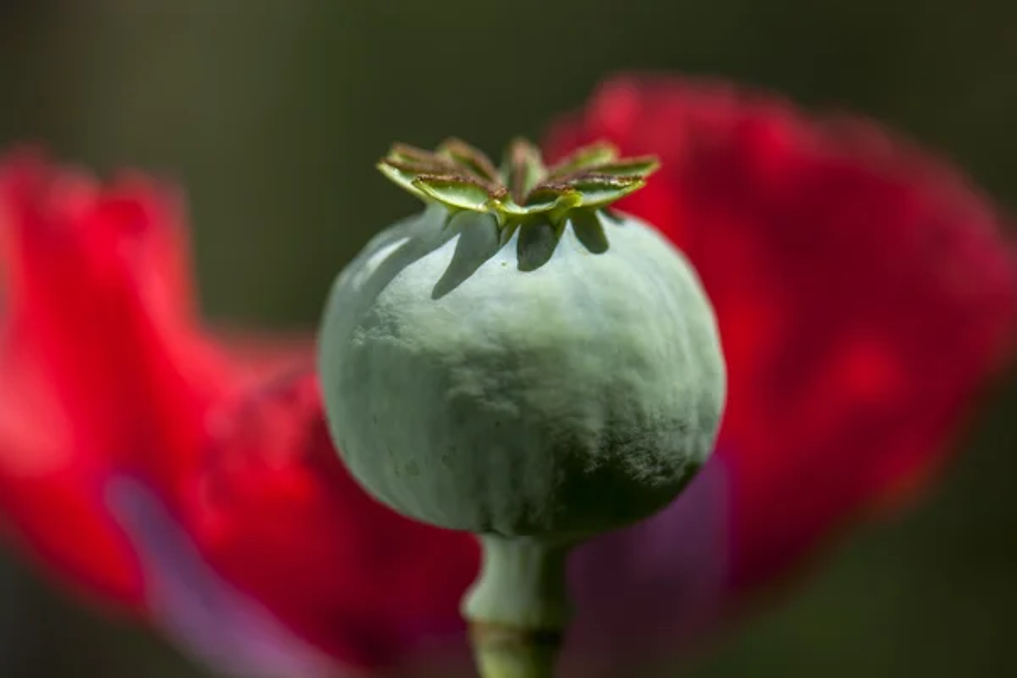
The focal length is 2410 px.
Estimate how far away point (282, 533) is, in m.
0.321
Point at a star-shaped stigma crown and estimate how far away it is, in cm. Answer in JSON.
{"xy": [517, 180], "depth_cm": 21.9}
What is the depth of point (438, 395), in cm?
19.9
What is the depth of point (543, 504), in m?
0.203
